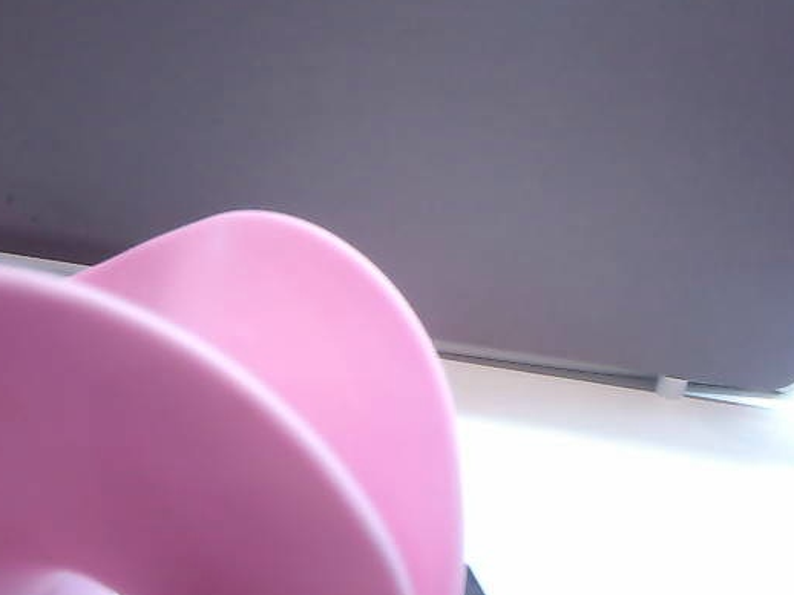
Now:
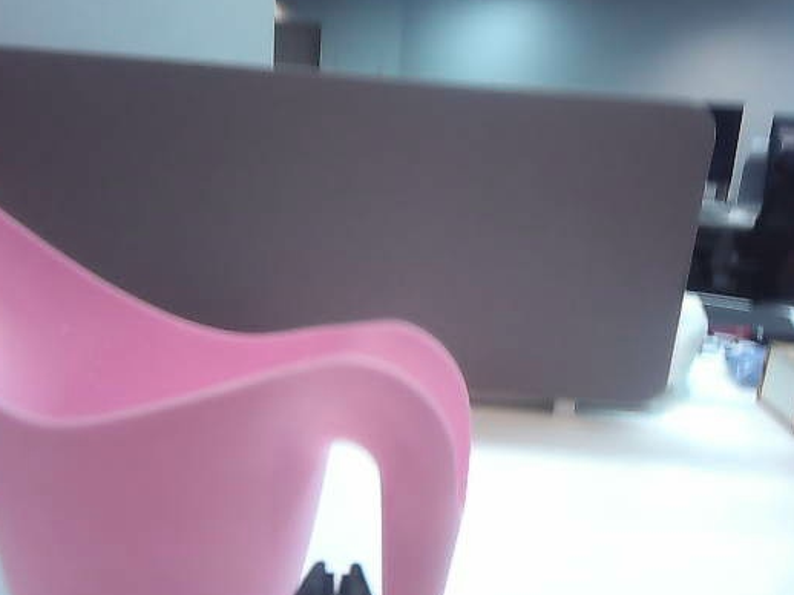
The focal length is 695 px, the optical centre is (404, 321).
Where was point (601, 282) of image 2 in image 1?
[745, 231]
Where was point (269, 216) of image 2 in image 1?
[309, 133]
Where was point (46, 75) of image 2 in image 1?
out of view
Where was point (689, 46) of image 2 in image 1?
out of view
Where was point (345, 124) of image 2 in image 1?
[413, 8]
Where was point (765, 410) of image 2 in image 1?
out of view
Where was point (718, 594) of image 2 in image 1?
out of view
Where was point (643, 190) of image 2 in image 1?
out of view
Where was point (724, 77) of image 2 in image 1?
out of view
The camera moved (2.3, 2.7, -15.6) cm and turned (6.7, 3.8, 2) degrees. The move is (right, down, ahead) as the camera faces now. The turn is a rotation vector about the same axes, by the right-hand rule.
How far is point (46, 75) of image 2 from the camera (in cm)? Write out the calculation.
Match in image 1: out of view, so can't triangulate
Depth by eye ≈ 68.2 cm
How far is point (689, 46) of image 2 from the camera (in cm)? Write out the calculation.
Match in image 1: out of view, so can't triangulate
Depth by eye ≈ 437.2 cm
